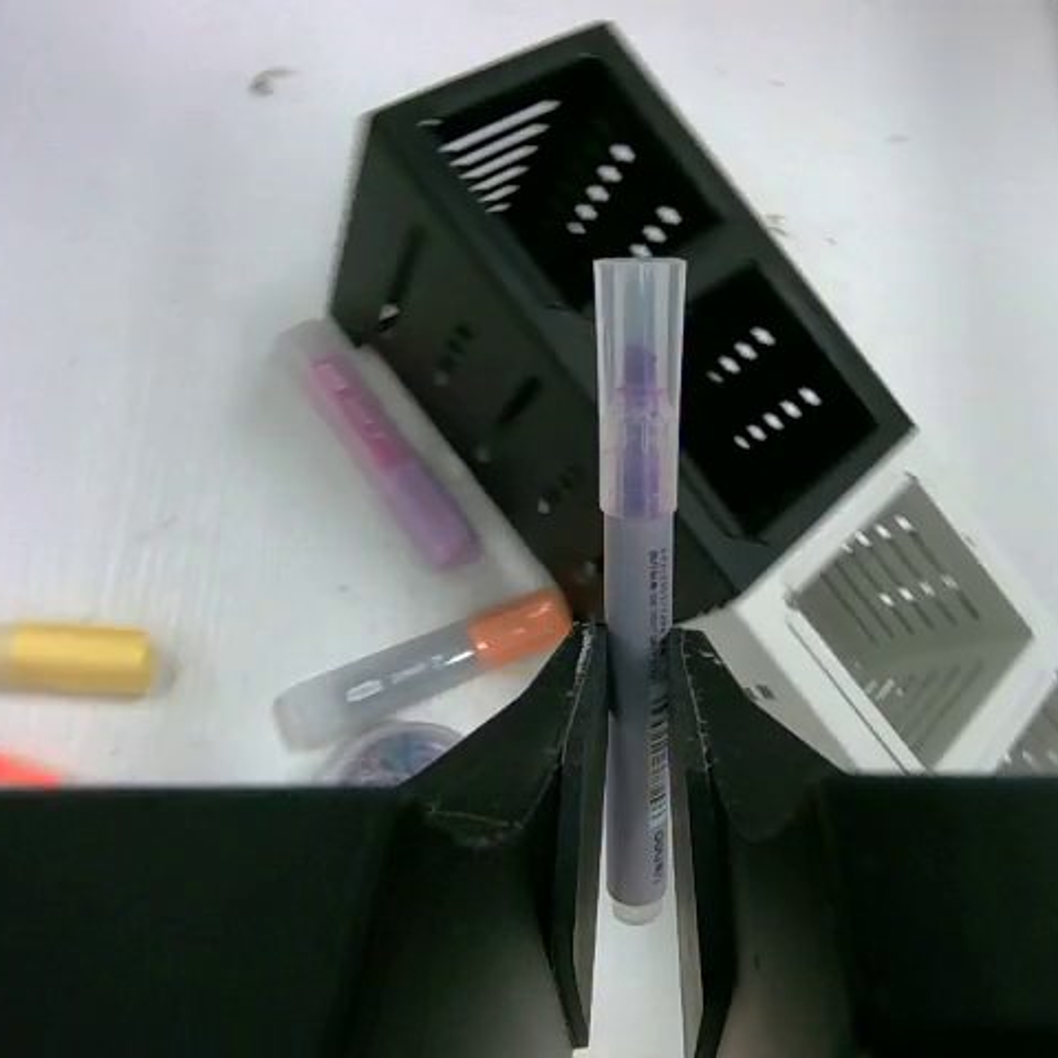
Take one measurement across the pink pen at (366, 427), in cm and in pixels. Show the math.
Physical span ≈ 12.3 cm
Opposite edges: (298, 326), (459, 563)
Apparent span = sqrt((459 - 298)^2 + (563 - 326)^2) = 287 px
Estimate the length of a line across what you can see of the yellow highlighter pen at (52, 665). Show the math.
Physical span ≈ 2.3 cm
Opposite edges: (51, 690), (55, 624)
Apparent span = sqrt((55 - 51)^2 + (690 - 624)^2) = 66 px
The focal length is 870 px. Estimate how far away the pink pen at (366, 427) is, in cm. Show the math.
Depth = focal length * physical span / apparent span = 870 * 12.3 / 287 = 37.3 cm
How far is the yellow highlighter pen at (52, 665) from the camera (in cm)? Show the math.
Depth = focal length * physical span / apparent span = 870 * 2.3 / 66 = 30.3 cm
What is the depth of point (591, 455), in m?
0.282
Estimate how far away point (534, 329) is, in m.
0.266
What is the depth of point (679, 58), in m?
0.499
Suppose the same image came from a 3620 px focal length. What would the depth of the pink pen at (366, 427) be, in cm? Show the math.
Depth = focal length * physical span / apparent span = 3620 * 12.3 / 287 = 155.1 cm
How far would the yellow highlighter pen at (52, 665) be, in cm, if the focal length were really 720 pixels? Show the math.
Depth = focal length * physical span / apparent span = 720 * 2.3 / 66 = 25.1 cm
